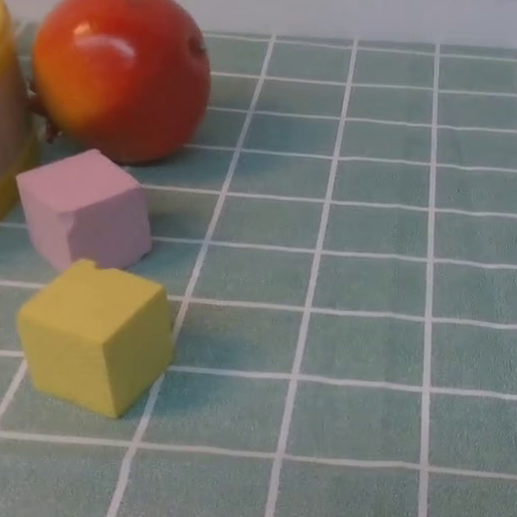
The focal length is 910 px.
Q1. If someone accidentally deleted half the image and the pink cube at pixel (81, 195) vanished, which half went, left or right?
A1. Left

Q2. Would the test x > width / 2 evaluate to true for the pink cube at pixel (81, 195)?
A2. No

